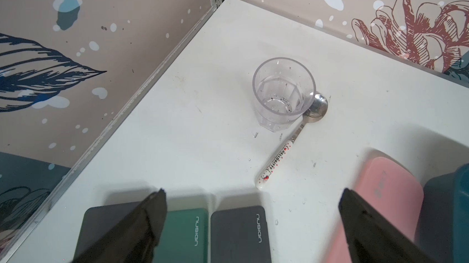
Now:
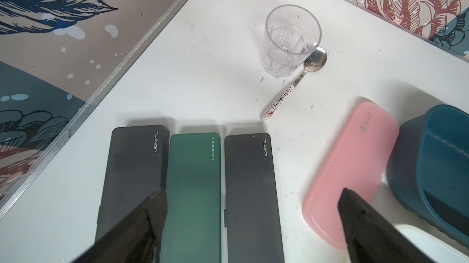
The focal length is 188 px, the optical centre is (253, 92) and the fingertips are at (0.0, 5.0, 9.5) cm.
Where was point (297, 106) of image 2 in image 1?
[297, 165]
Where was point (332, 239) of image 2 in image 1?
out of view
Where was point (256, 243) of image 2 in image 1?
out of view
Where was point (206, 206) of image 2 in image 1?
out of view
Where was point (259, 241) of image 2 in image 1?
out of view
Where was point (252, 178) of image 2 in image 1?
out of view
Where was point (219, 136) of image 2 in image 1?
[206, 210]
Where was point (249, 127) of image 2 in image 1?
[241, 195]
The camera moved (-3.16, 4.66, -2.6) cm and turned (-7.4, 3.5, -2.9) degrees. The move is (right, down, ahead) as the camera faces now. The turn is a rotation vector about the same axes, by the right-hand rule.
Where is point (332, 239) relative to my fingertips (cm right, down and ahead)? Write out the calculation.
In image 1: out of view, so can't triangulate
Depth by eye: about 25.1 cm
Right of the camera: about 10.6 cm
Down from the camera: about 18.5 cm
From the fingertips = (right, down, depth) - fingertips = (10.6, 18.5, 25.1) - (0.0, 5.0, 9.5) = (10.6, 13.5, 15.6) cm
Between the fingers? no
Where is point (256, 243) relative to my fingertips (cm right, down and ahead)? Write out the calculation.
In image 1: out of view, so can't triangulate
Depth by eye: about 23.1 cm
Right of the camera: about 0.4 cm
Down from the camera: about 17.4 cm
From the fingertips = (right, down, depth) - fingertips = (0.4, 17.4, 23.1) - (0.0, 5.0, 9.5) = (0.4, 12.4, 13.6) cm
Between the fingers? no
